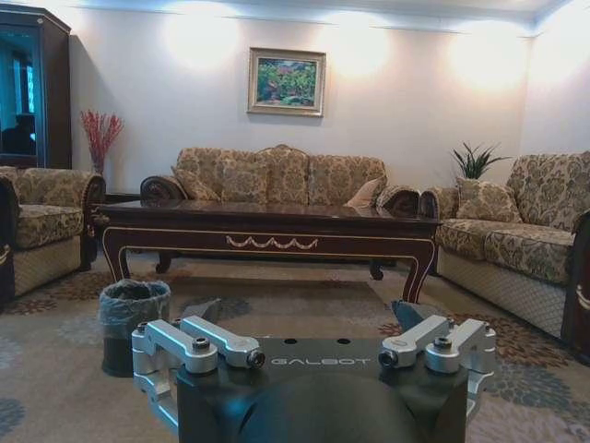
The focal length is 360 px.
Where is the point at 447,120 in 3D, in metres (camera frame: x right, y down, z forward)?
(1.687, -1.114, 3.854)

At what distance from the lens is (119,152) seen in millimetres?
3744

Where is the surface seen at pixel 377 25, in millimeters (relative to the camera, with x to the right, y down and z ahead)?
(908, -2071, 3733)

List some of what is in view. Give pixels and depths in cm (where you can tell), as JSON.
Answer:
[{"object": "bin", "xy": [132, 323]}, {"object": "table", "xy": [268, 232], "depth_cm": 181.3}]

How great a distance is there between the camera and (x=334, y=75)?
376.1 cm

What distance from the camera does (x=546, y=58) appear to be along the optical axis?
11.877 feet

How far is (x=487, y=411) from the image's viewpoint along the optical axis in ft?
3.513

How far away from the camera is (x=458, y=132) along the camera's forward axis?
152.43 inches

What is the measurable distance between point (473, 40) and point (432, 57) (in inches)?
18.80

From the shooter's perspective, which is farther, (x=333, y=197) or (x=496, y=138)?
(x=496, y=138)

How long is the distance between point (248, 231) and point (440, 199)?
1.604 meters

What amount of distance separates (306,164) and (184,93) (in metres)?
1.465

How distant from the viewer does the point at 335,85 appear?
12.377 ft

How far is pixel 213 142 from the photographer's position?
12.416 feet

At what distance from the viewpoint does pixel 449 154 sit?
3.894m

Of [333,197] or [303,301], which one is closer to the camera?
[303,301]

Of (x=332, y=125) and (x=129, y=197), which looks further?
(x=332, y=125)

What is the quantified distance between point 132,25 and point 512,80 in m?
4.019
